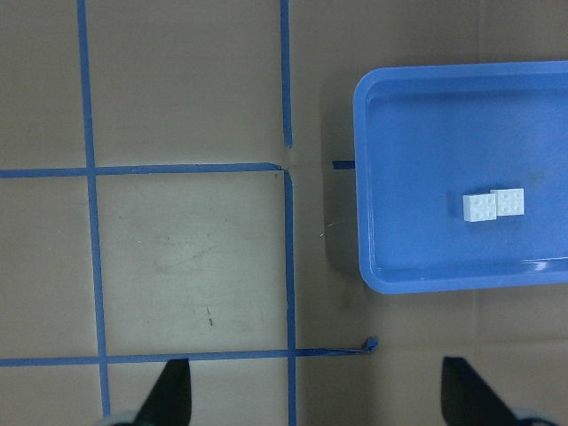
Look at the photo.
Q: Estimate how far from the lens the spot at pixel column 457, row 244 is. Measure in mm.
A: roughly 524 mm
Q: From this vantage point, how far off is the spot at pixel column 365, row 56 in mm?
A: roughly 501 mm
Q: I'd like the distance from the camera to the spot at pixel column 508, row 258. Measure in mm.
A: roughly 528 mm
